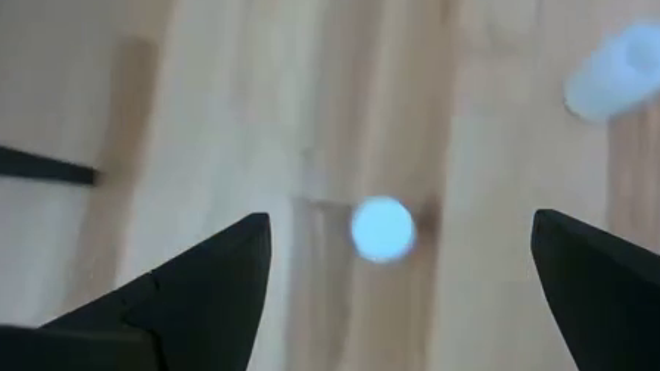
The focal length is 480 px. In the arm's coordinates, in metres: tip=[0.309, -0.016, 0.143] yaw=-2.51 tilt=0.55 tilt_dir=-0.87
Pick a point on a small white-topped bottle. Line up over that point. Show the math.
Small white-topped bottle: pixel (383, 230)
Spot straight below the gripper: (391, 241)
Error right in the picture ≈ -0.003 m
Error up in the picture ≈ 0.005 m
Picture right, in the arm's axes = (cos(yaw), sin(yaw)) = (cos(-2.51), sin(-2.51)) = (-0.807, -0.590)
Picture up, in the arm's axes = (-sin(yaw), cos(yaw)) = (0.590, -0.807)
Move = error right * picture right + error up * picture up = -0.003 * (-0.807, -0.590) + 0.005 * (0.590, -0.807) = (0.005, -0.002) m
Target = tip + move = (0.309, -0.016) + (0.005, -0.002) = (0.314, -0.018) m
Distance to move = sqrt(0.005^2 + (-0.002)^2) = 0.005 m
Lined up to begin with (within 0.02 m)? 0.005 < 0.02, so yes
